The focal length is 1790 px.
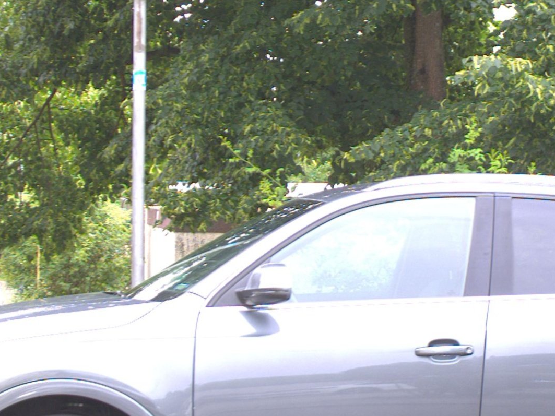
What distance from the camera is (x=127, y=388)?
6.28m

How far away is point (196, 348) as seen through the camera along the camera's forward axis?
251 inches

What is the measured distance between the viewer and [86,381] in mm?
6247

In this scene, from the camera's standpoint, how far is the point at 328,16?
12.3 m

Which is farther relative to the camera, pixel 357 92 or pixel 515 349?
pixel 357 92

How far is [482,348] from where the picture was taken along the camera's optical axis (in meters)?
6.44

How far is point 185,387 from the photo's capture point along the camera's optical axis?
20.7 ft

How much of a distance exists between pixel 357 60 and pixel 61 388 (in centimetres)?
631

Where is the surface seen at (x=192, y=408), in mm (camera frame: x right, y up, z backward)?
(-298, -702, -6307)

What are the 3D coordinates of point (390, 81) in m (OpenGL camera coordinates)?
(0.84, 0.93, -13.23)

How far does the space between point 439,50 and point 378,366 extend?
6.78 meters

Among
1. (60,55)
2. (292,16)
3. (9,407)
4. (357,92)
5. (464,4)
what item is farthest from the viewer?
(60,55)

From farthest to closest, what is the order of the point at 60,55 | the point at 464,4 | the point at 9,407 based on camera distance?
the point at 60,55, the point at 464,4, the point at 9,407

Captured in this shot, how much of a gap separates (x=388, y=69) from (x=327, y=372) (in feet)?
23.9

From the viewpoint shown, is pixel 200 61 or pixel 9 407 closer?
pixel 9 407

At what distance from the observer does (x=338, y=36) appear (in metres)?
10.5

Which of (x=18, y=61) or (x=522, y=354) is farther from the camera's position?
(x=18, y=61)

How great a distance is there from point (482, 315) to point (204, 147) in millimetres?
5752

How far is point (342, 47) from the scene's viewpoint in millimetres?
12389

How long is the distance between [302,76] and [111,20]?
8.11 feet

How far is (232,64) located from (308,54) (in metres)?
0.53

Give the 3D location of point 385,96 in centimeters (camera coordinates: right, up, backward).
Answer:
(89, 92, -1479)

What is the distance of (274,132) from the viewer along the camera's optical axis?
11.8m
